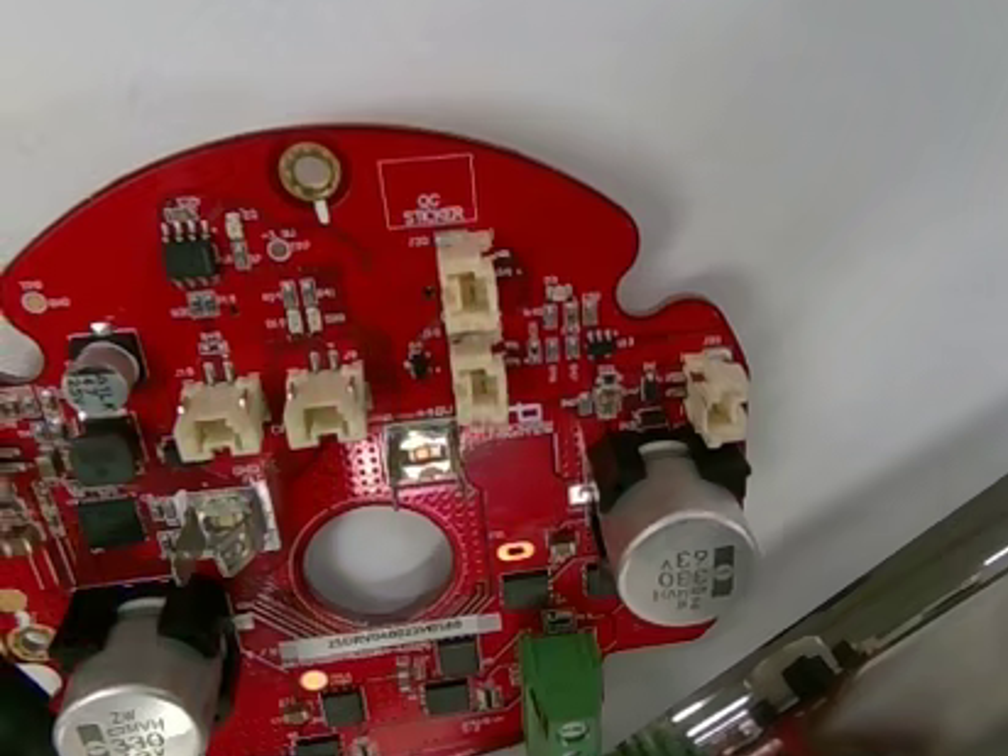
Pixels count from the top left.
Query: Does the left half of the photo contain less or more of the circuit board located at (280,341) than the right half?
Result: more
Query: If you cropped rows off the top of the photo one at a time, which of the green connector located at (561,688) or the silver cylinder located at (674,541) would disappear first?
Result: the silver cylinder
